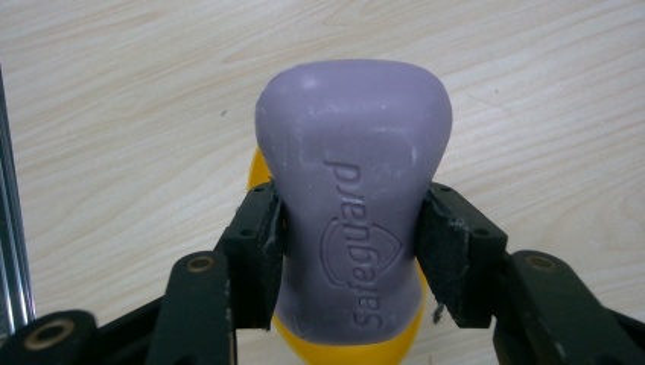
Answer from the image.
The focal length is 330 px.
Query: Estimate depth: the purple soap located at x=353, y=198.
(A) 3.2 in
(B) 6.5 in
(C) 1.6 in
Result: A
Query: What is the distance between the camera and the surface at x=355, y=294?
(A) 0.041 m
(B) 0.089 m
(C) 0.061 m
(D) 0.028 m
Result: B
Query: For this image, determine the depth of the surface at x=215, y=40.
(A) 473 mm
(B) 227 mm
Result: B
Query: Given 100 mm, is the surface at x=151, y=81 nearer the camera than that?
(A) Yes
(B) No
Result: B
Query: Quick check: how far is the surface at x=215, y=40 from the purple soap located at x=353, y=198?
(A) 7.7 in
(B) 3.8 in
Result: A
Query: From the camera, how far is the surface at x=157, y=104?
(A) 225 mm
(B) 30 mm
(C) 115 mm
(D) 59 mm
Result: A
